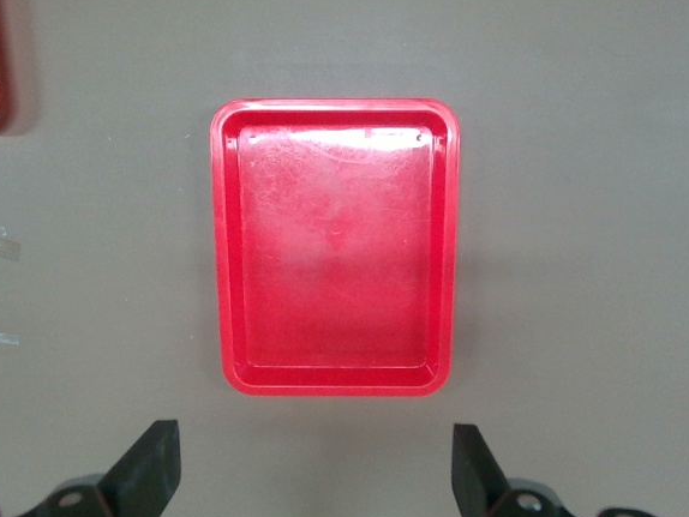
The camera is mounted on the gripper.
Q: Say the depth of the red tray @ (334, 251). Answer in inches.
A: about 21.3 in
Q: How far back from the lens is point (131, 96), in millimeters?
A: about 520 mm
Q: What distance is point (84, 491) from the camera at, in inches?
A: about 4.5 in
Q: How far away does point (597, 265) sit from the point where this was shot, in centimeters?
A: about 53.6 cm
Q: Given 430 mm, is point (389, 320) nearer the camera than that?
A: no
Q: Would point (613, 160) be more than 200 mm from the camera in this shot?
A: yes
